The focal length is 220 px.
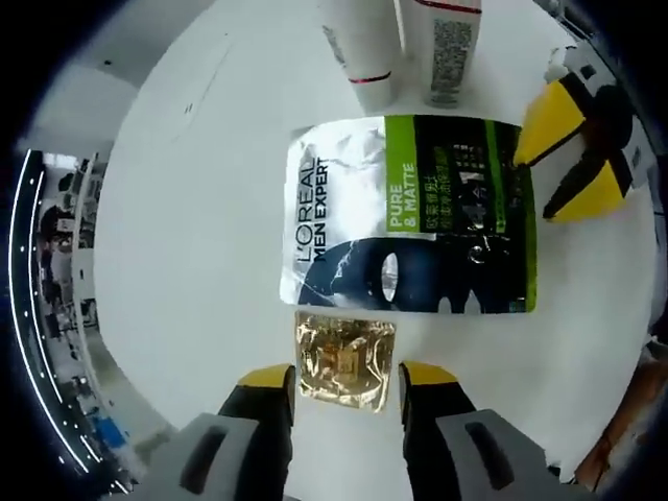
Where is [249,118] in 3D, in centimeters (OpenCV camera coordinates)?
(-7.8, -12.1, 14.4)

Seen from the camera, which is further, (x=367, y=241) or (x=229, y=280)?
(x=229, y=280)

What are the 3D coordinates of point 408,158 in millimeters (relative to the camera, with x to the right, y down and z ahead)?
(37, -60, 111)

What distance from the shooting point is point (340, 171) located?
12.4 centimetres

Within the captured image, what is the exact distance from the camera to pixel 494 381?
3.98 inches

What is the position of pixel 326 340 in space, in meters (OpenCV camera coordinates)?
(-0.011, 0.048, 0.130)

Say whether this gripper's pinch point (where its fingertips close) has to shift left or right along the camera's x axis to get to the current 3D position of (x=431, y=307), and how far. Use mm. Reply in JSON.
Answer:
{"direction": "right", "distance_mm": 50}

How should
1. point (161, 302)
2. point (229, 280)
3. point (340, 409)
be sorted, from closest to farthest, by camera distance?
point (340, 409)
point (229, 280)
point (161, 302)

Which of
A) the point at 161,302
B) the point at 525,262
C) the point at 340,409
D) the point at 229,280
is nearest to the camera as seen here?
the point at 525,262

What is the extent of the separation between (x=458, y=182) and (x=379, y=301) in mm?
80

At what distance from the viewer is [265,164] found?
0.455 feet

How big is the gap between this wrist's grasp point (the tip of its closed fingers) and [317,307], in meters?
0.028

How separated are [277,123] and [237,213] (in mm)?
74

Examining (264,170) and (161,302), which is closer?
(264,170)

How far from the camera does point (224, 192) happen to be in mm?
150

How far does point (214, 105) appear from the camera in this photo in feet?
0.520

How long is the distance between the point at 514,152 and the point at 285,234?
0.511ft

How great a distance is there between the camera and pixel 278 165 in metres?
0.136

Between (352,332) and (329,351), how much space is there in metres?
0.020

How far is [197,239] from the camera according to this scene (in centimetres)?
16.0

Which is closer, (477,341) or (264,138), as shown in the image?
(477,341)

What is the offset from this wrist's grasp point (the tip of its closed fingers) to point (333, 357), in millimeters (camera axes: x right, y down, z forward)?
(-4, 8, 5)

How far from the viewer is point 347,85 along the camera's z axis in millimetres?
121

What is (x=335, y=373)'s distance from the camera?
129 mm

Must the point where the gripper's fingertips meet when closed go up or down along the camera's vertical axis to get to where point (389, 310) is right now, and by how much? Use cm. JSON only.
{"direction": "up", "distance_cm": 2.4}

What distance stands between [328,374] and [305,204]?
0.357 ft

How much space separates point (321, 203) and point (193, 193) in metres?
0.133
